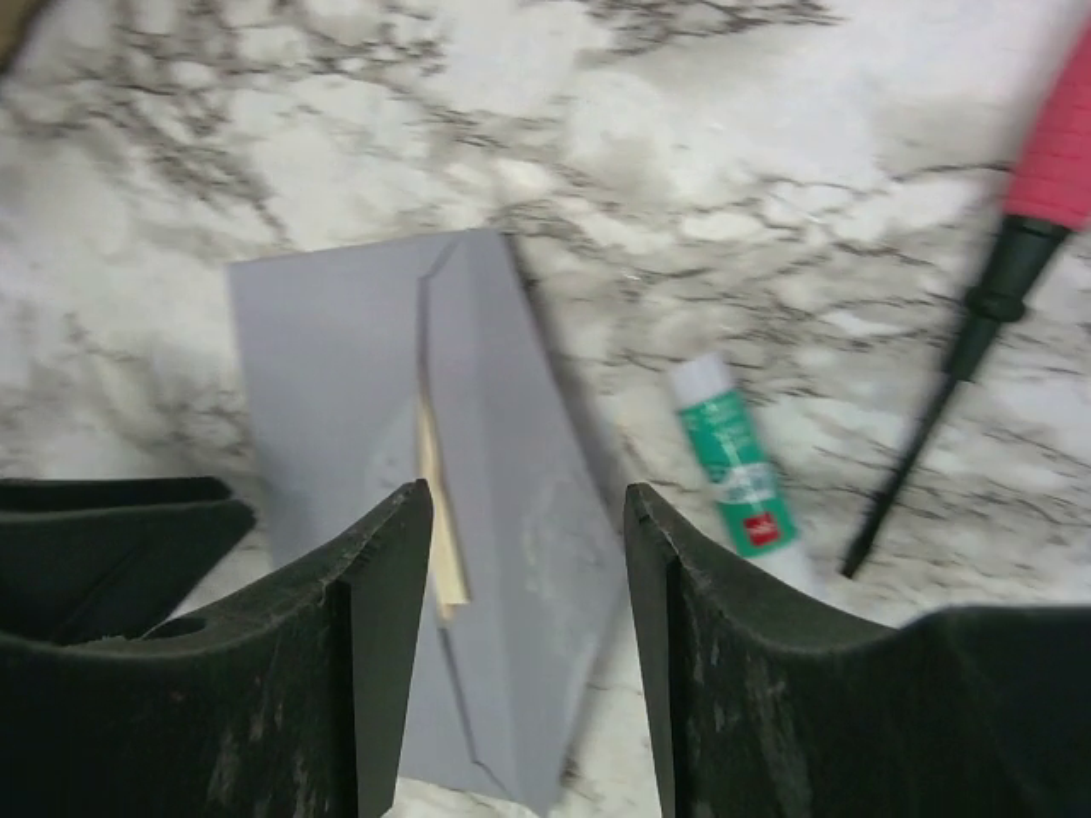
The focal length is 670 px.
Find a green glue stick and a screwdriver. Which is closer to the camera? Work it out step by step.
Green glue stick: pixel (762, 532), depth ≈ 19.2 cm
Screwdriver: pixel (1047, 203), depth ≈ 15.5 cm
Compare the depths: 15.5 < 19.2
Answer: screwdriver
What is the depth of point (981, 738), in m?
0.032
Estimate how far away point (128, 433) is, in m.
0.315
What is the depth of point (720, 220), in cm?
20.1
